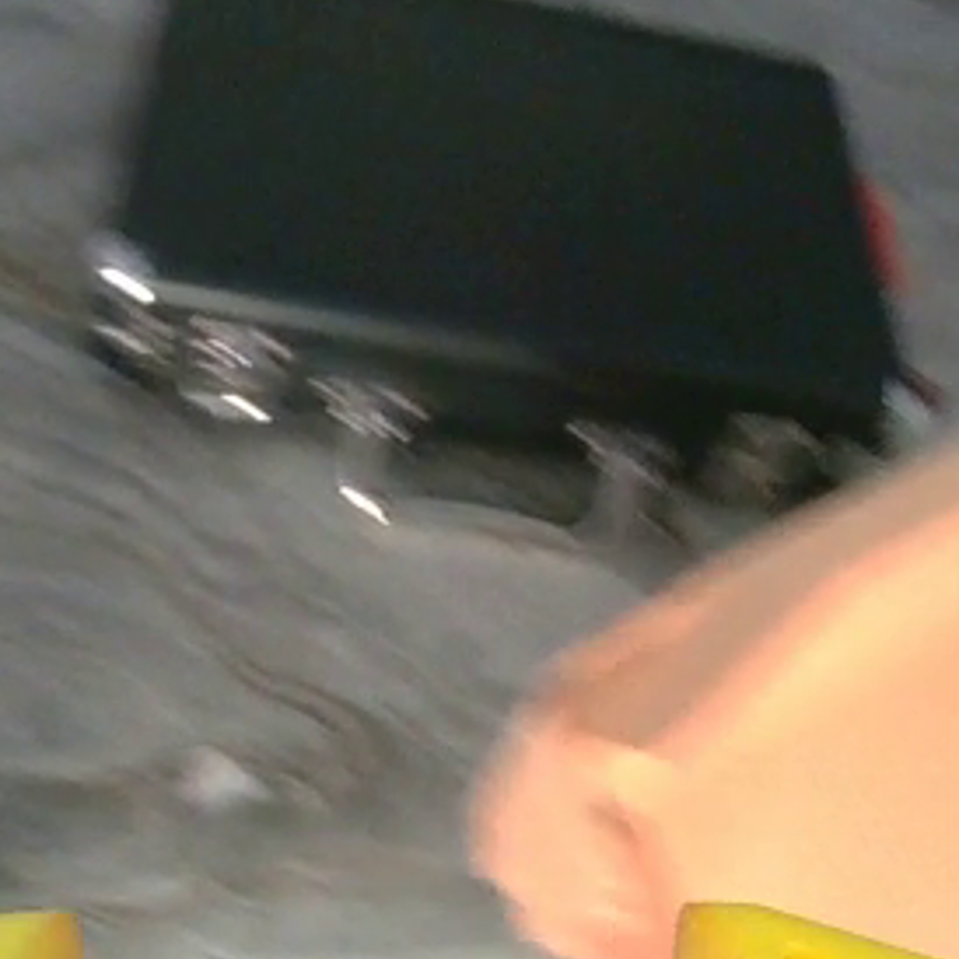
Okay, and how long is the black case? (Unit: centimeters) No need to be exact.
28

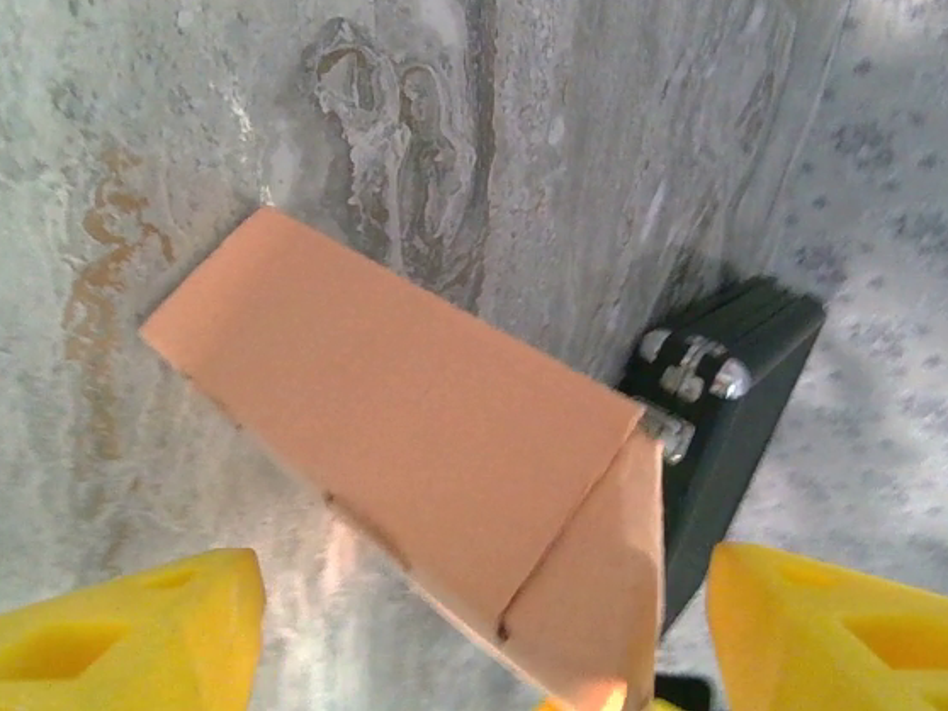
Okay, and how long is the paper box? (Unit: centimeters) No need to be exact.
12

